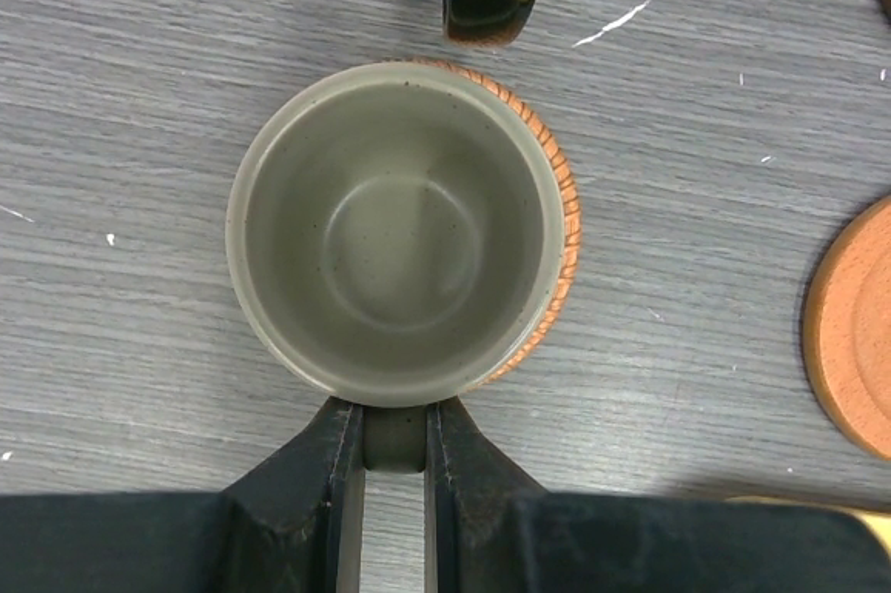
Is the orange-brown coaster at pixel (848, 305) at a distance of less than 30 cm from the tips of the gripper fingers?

yes

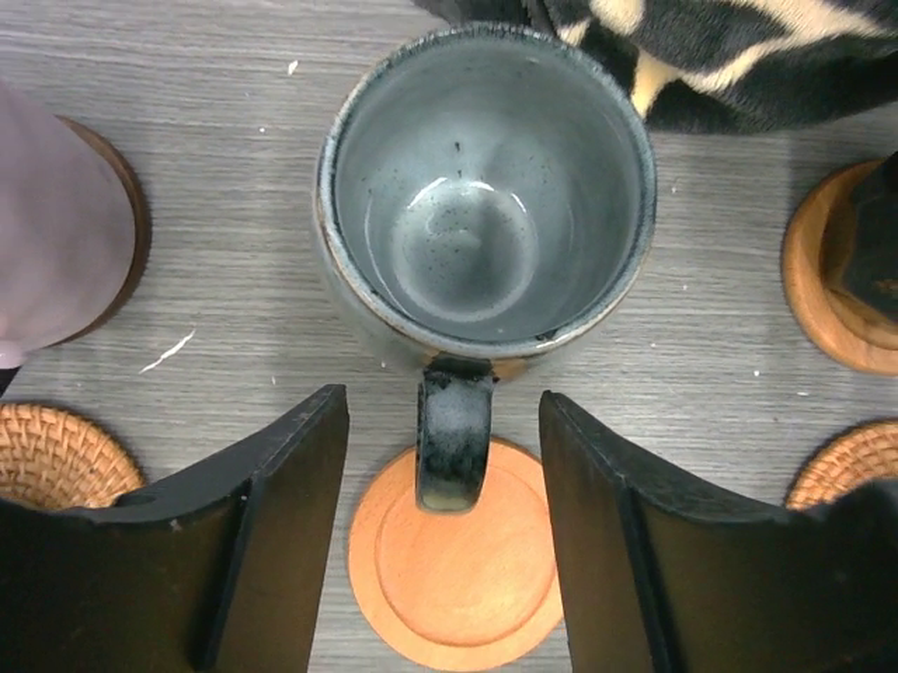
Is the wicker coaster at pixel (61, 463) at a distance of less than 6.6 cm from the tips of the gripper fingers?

no

